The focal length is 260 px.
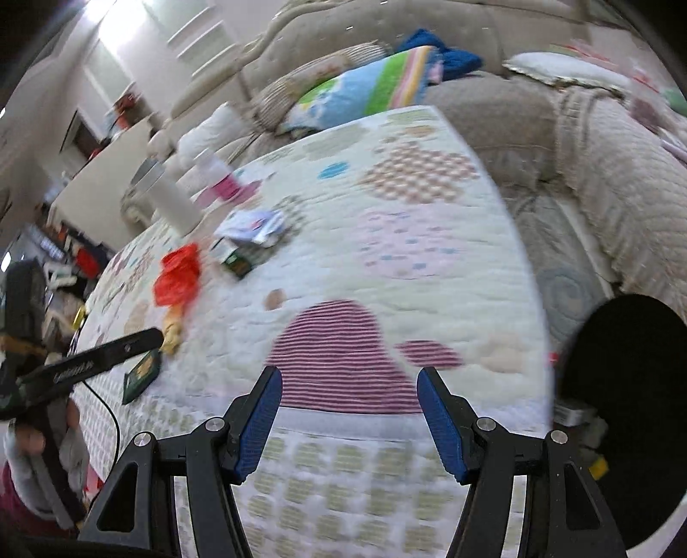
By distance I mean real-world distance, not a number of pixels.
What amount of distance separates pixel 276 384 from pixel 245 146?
65.80 inches

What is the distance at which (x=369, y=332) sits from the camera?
178mm

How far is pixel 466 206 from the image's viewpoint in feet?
0.67

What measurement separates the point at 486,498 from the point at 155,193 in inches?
21.04

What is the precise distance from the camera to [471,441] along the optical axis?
6.7 centimetres

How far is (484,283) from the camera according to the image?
162 mm

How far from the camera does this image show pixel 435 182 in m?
0.23

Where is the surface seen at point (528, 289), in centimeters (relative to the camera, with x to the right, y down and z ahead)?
(12.7, -1.1, 15.2)

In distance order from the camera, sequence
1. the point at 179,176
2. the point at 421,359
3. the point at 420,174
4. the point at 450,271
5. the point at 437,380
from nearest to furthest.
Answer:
the point at 437,380, the point at 421,359, the point at 450,271, the point at 420,174, the point at 179,176

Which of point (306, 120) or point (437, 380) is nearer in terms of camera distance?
point (437, 380)

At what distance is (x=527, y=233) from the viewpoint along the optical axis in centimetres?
70.6

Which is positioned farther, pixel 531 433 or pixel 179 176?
pixel 179 176

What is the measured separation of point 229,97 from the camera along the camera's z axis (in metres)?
1.22

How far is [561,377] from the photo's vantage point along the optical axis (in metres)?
0.12

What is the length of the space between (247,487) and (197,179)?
4.817ft

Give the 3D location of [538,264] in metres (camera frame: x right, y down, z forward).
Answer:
(0.582, -0.123, 0.641)

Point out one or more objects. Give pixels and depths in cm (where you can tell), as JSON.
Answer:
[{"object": "round black bin", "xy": [627, 386]}, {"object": "striped cushion", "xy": [365, 90], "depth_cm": 69.4}, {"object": "beige quilted sofa", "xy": [601, 142]}]
